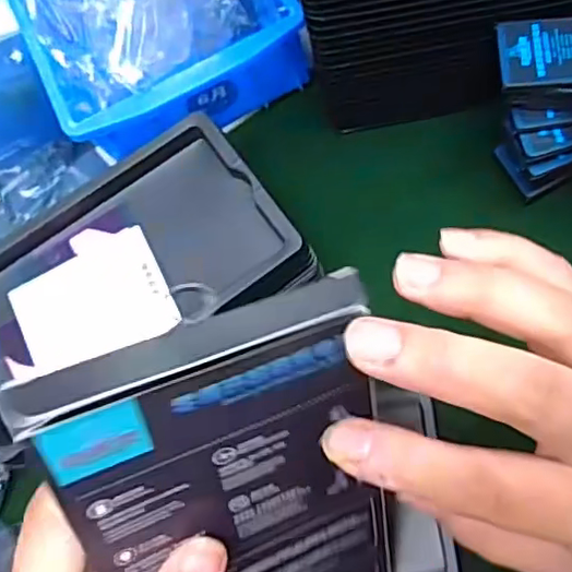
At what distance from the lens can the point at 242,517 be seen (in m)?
0.221

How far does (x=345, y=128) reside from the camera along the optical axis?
37.2 cm

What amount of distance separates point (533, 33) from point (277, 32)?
5.03 inches

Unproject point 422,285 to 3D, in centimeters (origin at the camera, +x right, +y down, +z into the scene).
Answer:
(3.6, 0.0, 16.1)

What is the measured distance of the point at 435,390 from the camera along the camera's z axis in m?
0.150

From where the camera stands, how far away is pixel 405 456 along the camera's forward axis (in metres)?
0.168

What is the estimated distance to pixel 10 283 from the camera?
13.11 inches

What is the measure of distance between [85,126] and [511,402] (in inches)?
10.32

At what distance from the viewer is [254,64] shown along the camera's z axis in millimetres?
340

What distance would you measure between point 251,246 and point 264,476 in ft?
0.392

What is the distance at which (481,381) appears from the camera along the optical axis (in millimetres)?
148

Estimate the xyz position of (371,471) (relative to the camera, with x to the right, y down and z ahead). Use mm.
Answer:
(24, 49, 171)

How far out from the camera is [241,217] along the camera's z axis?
0.314 m

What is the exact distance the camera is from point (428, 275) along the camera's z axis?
0.530ft

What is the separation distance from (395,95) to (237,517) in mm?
244

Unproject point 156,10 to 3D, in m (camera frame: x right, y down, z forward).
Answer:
(-0.073, -0.164, 0.390)

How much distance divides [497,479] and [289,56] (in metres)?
0.262
